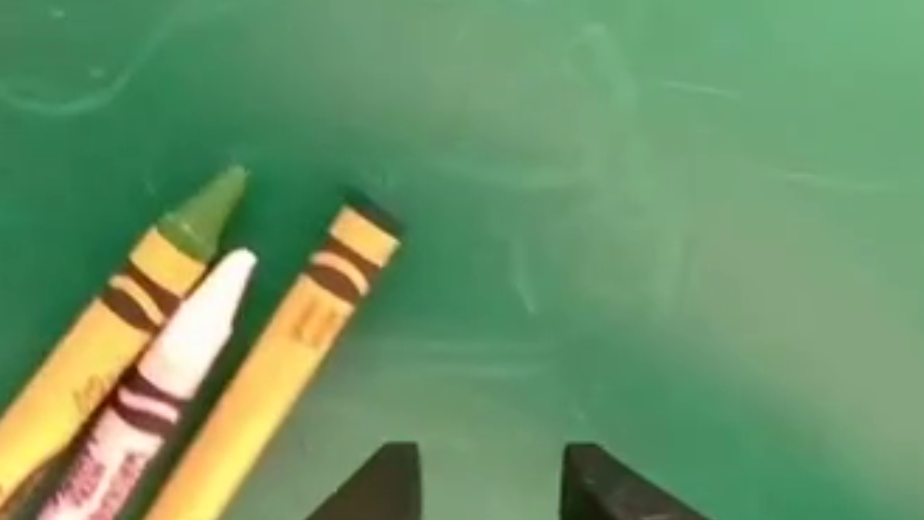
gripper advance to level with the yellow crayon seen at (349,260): 1 in
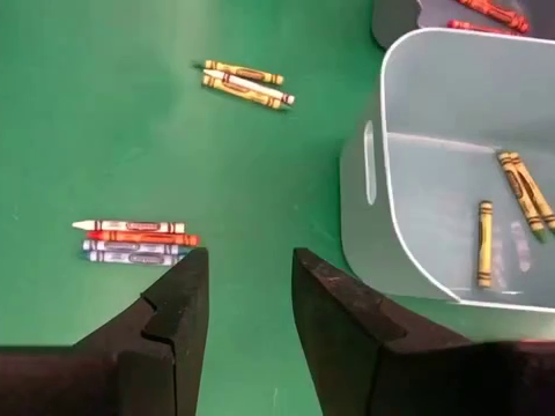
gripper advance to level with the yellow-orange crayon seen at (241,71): 12 in
